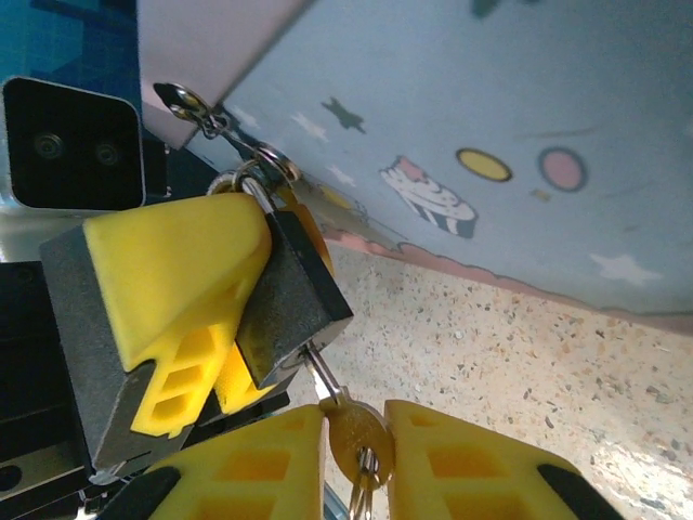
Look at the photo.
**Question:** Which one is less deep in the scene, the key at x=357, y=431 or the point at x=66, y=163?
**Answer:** key at x=357, y=431

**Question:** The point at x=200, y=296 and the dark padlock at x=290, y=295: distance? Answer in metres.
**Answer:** 0.018

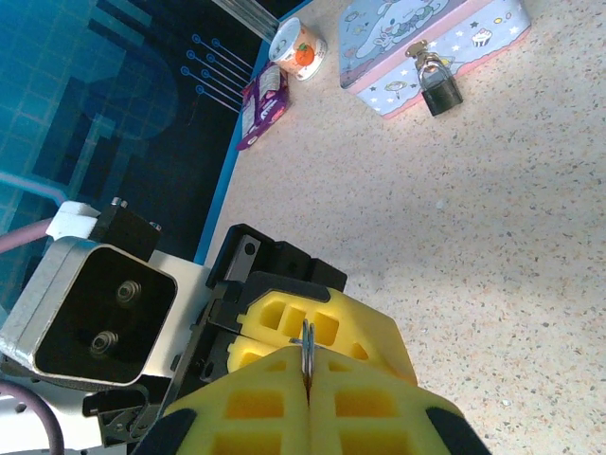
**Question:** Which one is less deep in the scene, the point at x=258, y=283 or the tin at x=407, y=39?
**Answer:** point at x=258, y=283

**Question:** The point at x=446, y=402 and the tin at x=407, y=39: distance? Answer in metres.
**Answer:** 0.362

